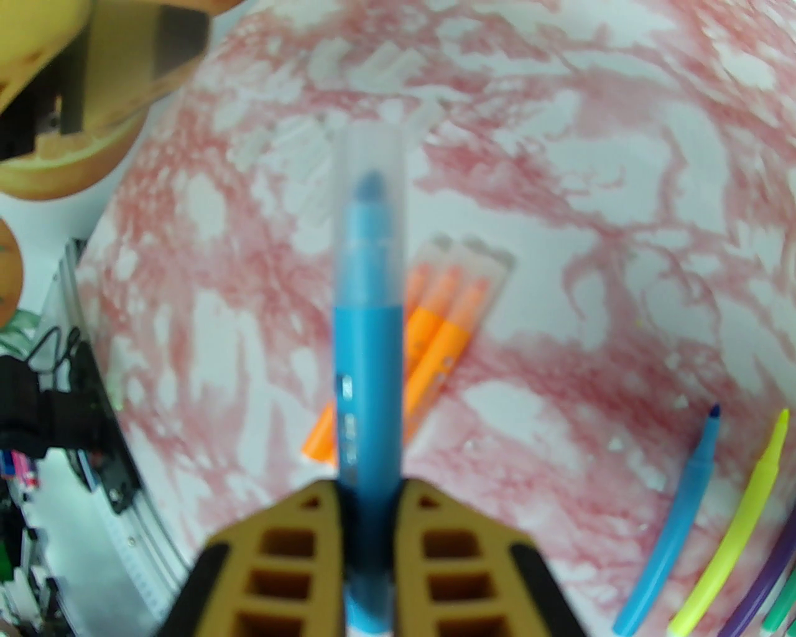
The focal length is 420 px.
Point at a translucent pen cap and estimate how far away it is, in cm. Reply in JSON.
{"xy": [369, 191], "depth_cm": 7.6}
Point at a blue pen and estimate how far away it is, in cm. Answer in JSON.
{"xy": [369, 162], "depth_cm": 7.6}
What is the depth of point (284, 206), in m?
0.272
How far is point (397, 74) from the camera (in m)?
0.253
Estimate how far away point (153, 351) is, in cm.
31.4
